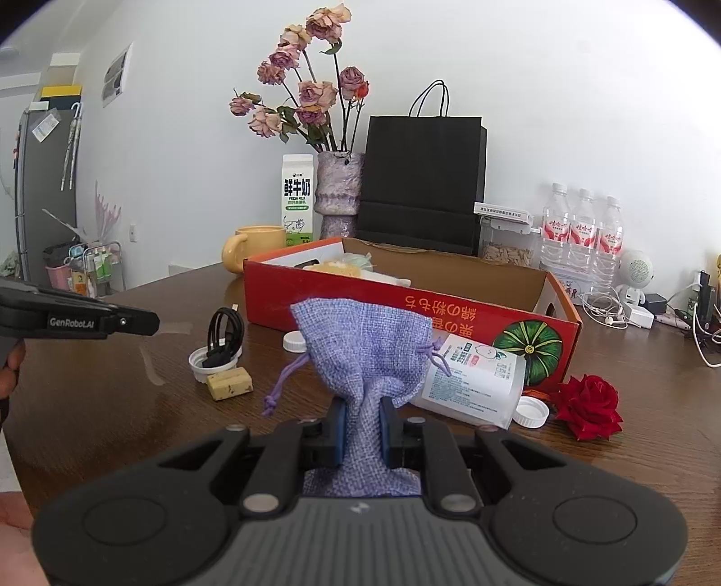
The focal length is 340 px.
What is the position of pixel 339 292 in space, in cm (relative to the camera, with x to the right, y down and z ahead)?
(-1.9, -3.0, 29.8)

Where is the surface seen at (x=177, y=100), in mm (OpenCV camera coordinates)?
(-767, -938, 1005)

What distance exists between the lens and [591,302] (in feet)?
1.765

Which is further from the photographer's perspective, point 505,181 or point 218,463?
point 505,181

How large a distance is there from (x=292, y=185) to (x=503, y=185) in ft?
1.536

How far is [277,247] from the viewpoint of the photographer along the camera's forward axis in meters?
0.568

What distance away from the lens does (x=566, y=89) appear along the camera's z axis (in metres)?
0.495

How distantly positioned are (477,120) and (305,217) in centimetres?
42.6

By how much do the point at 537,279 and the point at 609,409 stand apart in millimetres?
271

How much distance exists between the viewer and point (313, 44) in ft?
2.309

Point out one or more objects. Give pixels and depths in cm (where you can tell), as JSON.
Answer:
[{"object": "bench", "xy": [113, 406], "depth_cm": 20.2}, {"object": "drawstring", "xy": [279, 384]}, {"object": "purple cloth pouch", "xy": [361, 343], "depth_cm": 15.4}, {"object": "red box", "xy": [450, 311], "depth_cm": 26.2}]

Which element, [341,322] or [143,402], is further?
[143,402]

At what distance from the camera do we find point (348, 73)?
53.4cm

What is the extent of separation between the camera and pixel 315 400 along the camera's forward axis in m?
0.242

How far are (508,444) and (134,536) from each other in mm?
87

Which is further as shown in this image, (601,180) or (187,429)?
(601,180)

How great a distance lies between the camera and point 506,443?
79 millimetres

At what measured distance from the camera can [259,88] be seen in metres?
0.832
